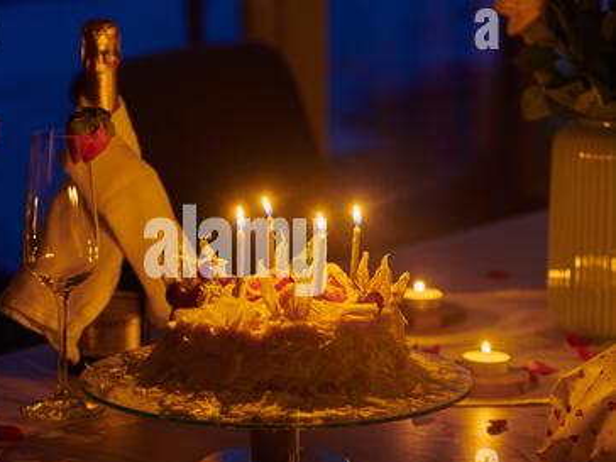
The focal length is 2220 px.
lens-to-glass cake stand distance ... 171cm
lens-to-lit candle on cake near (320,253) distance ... 181cm
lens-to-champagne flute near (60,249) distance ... 194cm
